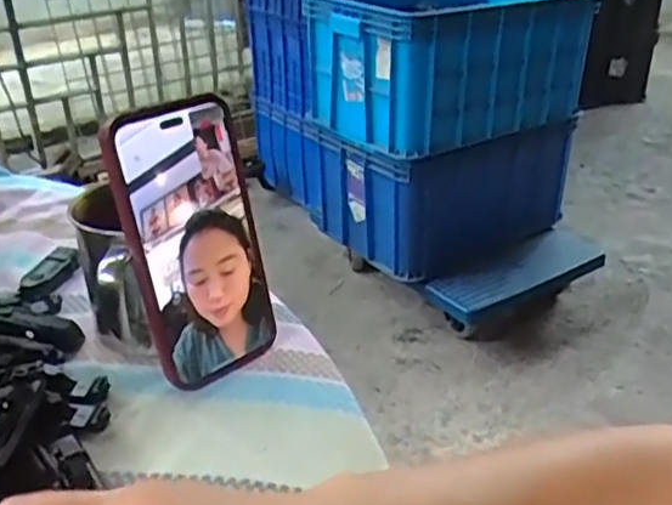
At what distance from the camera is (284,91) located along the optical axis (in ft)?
8.03

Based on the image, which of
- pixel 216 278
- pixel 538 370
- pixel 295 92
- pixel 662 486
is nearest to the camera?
pixel 662 486

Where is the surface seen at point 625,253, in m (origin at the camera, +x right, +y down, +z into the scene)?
(0.885, 0.002, 2.230)

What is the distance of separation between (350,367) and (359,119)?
0.60 meters

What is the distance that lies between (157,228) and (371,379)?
1420mm

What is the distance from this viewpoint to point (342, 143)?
1.84m

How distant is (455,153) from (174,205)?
51.47 inches

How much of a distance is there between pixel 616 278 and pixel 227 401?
6.199 feet

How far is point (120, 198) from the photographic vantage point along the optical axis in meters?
0.39

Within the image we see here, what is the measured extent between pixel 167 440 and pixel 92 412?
0.149 ft

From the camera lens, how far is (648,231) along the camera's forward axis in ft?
7.86

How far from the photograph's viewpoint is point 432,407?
5.382 ft

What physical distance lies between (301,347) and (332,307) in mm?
1547

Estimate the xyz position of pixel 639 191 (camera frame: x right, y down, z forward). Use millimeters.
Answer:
(1115, -225, 2674)

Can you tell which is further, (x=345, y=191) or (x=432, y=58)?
(x=345, y=191)

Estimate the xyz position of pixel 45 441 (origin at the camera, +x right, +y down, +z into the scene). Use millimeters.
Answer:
(-151, 98, 379)

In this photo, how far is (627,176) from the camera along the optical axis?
8.966 feet

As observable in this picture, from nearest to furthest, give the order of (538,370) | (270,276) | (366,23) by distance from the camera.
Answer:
(366,23), (538,370), (270,276)

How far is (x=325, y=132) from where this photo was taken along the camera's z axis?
187.3 centimetres

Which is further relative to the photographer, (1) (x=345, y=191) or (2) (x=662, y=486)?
(1) (x=345, y=191)

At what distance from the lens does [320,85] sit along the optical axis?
5.891 feet

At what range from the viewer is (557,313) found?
195.6 centimetres

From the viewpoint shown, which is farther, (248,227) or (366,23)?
(366,23)
